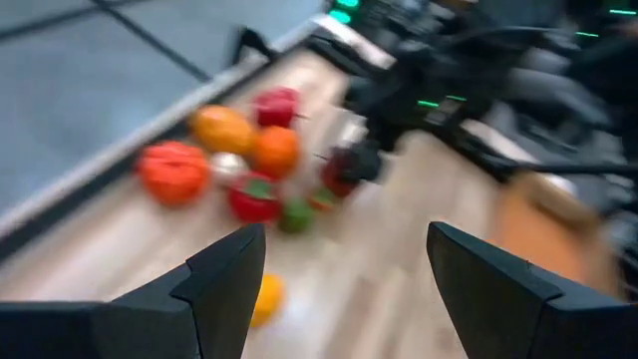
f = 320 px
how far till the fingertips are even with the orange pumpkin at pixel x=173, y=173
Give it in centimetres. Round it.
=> Approx. 26 cm.
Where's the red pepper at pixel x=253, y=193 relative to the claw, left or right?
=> Left.
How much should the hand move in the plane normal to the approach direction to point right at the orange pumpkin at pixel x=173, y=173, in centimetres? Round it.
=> Left: 18 cm, down: 6 cm.
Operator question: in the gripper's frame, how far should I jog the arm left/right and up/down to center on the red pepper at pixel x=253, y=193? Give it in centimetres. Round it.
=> Left: 9 cm, down: 9 cm.
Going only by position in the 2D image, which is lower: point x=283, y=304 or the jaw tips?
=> Point x=283, y=304.
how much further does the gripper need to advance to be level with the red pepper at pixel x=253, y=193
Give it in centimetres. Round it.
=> Approx. 26 cm.
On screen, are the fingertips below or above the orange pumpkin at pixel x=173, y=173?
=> Below.
